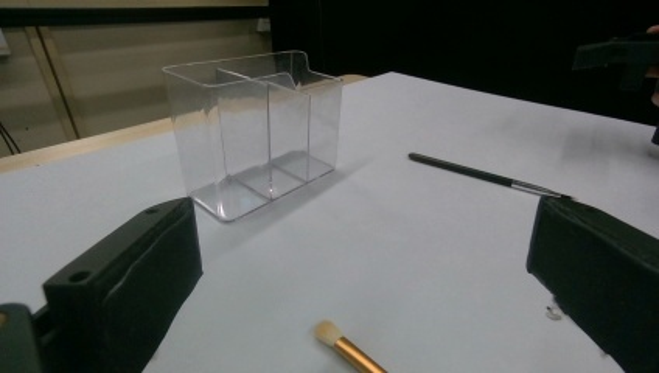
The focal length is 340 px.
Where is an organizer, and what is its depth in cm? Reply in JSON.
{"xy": [255, 106], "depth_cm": 22.2}
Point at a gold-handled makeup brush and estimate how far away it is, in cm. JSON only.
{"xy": [328, 333], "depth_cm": 16.7}
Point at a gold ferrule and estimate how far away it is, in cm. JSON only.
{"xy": [347, 348], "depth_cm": 16.0}
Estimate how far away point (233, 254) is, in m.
0.218
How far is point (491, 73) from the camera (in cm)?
111.0
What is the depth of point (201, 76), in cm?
24.4
